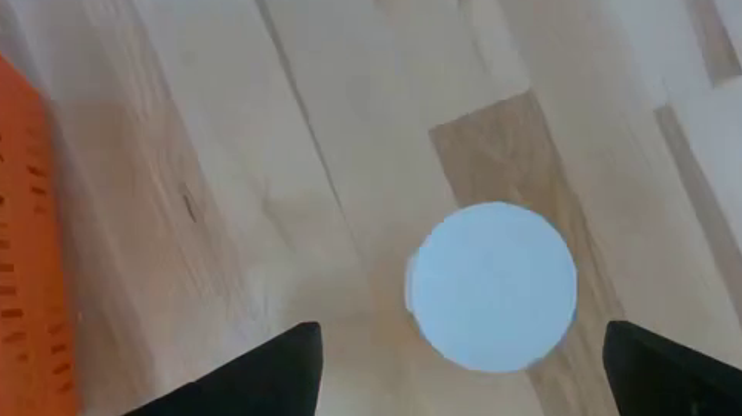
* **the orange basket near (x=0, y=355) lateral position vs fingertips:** 12.8 cm left.
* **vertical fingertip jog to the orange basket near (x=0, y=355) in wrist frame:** 1.7 cm down.
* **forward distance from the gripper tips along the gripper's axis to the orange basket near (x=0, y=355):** 2.3 cm.
